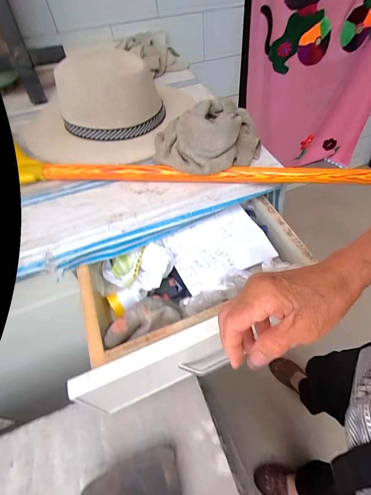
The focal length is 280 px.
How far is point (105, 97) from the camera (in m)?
0.503
